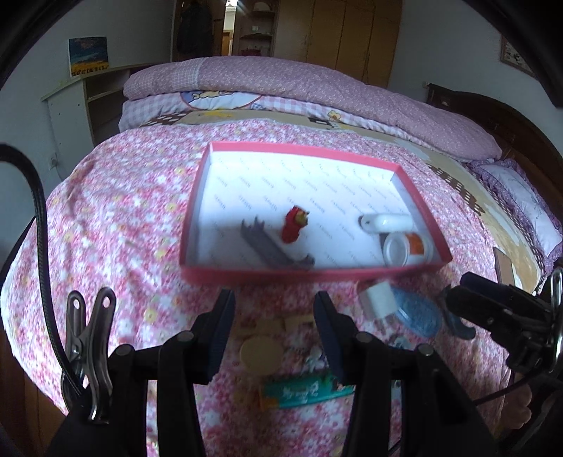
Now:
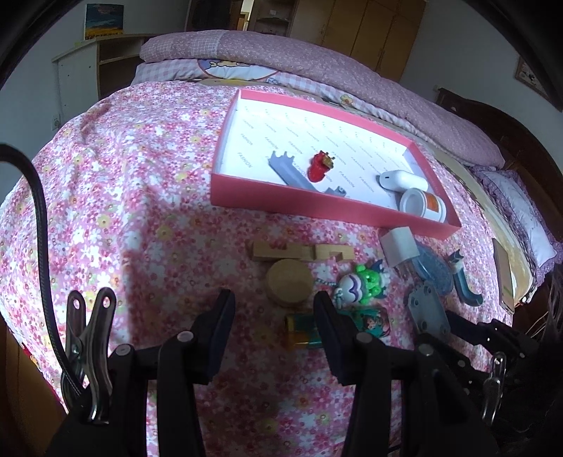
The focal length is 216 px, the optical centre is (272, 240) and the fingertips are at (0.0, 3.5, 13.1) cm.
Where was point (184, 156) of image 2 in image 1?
[161, 229]
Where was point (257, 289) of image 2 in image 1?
[233, 362]
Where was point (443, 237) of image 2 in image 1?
[433, 270]
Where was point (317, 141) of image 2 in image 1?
[294, 188]
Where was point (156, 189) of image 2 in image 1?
[138, 272]
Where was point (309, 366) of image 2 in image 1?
[283, 421]
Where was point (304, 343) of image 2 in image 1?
[275, 407]
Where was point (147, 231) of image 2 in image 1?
[136, 316]
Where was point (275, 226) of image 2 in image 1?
[248, 300]
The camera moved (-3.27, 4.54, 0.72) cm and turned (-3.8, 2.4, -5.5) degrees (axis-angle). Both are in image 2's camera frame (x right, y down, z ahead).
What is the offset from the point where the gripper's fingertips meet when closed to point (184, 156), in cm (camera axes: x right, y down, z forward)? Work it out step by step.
Match in image 1: (161, 229)
Lens distortion: too large to triangulate
Depth by eye: about 18.4 cm
Right of the camera: about -8.5 cm
Down from the camera: about -8.1 cm
Offset = (right, down, depth) - fingertips = (-8.5, -8.1, 18.4) - (0.0, 3.5, 13.1) = (-8.5, -11.6, 5.3) cm
If I closed now, would that point be between the fingertips? no
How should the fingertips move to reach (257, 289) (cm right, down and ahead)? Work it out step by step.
Match in image 1: (233, 362)
Lens distortion: too large to triangulate
Depth by eye: about 13.7 cm
Right of the camera = (x - centre x) * depth / focal length = (257 - 272) * 13.7 / 216 = -1.0 cm
Down from the camera = (y - centre y) * depth / focal length = (289 - 240) * 13.7 / 216 = 3.1 cm
Offset = (right, down, depth) - fingertips = (-1.0, 3.1, 13.7) - (0.0, 3.5, 13.1) = (-1.0, -0.4, 0.6) cm
If I closed now, would that point be between the fingertips? maybe
